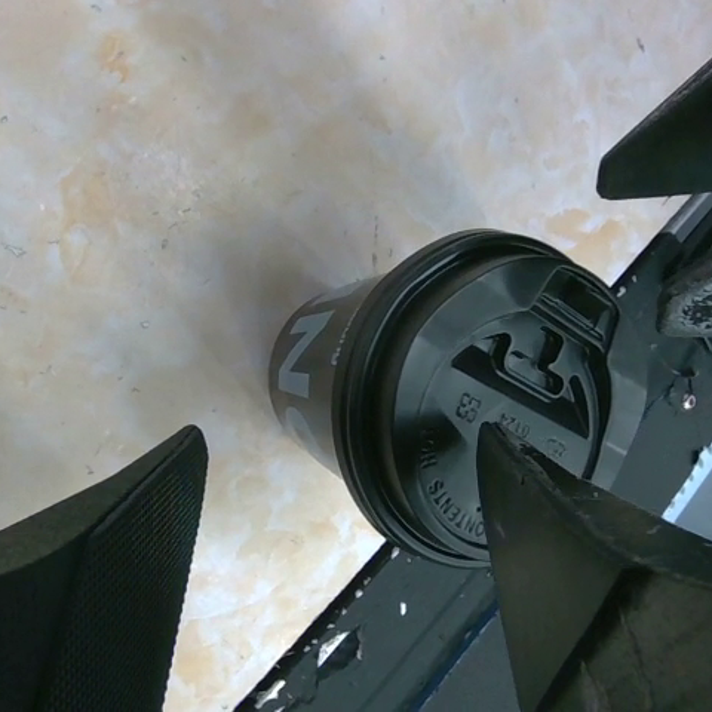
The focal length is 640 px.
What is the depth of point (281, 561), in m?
0.25
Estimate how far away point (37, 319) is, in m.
0.21
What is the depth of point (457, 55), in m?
0.28
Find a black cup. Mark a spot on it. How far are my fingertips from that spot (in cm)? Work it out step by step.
Where the fingertips would meet: at (341, 439), depth ≈ 14.9 cm
Black cup: at (454, 344), depth ≈ 15.2 cm
Ahead = object depth - fingertip depth = 15.2 - 14.9 = 0.3 cm
Right of the fingertips ≈ 2.7 cm
Down from the fingertips ≈ -2.2 cm
Straight-line distance = √(ahead² + right² + down²) = √(0.3² + 2.7² + (-2.2)²) = 3.5 cm
